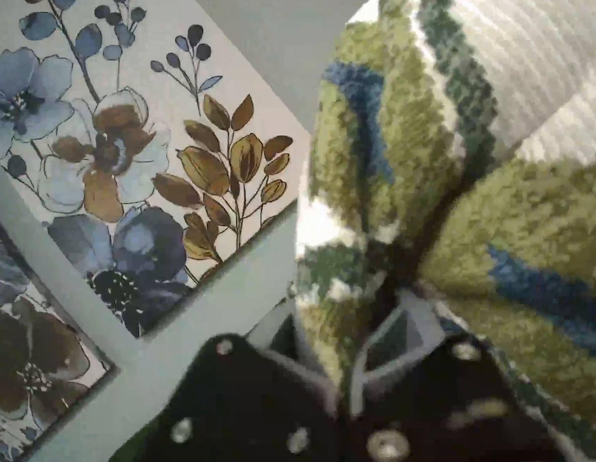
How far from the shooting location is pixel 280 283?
854 millimetres

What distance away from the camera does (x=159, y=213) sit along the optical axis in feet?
2.59

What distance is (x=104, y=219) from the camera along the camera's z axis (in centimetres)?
76.8

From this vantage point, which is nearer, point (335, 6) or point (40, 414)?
point (40, 414)

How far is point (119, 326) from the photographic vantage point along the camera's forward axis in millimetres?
789

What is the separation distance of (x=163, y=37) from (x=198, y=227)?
47.5 centimetres

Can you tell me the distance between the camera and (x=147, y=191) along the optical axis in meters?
0.78

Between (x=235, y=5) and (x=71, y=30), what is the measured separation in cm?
41.8

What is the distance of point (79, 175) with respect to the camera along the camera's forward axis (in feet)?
2.49

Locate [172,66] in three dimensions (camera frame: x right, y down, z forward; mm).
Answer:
(-311, -388, 789)

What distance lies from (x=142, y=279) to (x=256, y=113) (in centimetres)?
46.5

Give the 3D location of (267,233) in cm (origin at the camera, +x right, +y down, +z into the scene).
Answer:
(-7.5, 1.0, 84.9)

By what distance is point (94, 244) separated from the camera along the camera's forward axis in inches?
30.16

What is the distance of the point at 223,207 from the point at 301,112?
0.32 meters

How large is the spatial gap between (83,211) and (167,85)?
0.34 m

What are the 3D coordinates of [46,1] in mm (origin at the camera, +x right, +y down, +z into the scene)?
(-659, -558, 727)

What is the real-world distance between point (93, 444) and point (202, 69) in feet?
3.07

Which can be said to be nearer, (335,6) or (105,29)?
(105,29)

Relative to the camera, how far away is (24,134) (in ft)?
2.40

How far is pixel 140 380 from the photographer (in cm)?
79.9
